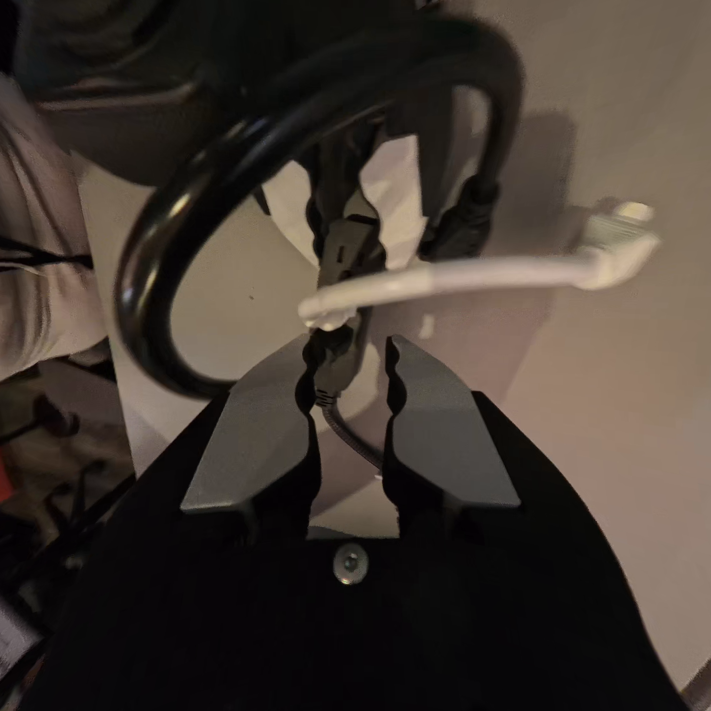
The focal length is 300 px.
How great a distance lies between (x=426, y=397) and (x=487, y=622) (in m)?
0.056

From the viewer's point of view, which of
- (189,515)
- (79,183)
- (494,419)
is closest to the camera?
(189,515)

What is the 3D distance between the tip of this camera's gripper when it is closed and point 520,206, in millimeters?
136

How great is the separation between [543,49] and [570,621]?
238 millimetres

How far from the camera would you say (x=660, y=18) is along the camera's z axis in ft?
0.468

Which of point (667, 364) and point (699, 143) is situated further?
point (667, 364)

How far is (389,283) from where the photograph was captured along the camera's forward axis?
0.088 meters

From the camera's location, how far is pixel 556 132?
166 millimetres

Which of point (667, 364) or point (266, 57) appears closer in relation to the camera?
point (266, 57)

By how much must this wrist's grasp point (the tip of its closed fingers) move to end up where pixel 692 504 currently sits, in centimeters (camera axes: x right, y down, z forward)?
(24.3, 11.3, 6.9)

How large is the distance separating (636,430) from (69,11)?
0.999 ft

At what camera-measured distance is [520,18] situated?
154 millimetres

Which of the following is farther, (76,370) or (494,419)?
(76,370)

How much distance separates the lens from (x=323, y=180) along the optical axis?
198 mm

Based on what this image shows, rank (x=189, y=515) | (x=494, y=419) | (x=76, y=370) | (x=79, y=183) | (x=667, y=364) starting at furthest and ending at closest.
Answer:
(x=76, y=370), (x=79, y=183), (x=667, y=364), (x=494, y=419), (x=189, y=515)

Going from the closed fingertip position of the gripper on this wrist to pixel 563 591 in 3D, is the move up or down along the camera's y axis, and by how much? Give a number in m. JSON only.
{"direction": "down", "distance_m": 0.046}

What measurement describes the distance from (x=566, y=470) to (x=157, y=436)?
388 mm

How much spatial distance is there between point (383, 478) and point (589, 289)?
7.49 inches

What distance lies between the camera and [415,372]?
0.103m

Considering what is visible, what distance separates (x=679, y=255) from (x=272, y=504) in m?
0.246

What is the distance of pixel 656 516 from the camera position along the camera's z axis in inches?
8.78

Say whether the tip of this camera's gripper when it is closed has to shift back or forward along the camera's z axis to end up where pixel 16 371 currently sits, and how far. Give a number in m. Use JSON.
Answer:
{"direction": "forward", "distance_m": 0.203}

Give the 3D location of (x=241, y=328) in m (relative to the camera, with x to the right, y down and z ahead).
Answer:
(-0.098, -0.023, 0.256)

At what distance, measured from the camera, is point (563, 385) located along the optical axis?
0.686ft

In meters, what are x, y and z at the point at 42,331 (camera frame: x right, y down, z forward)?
(-0.368, -0.028, 0.351)

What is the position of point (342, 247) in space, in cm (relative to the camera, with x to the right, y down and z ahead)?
(-0.8, -6.8, 19.0)

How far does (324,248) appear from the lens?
0.192m
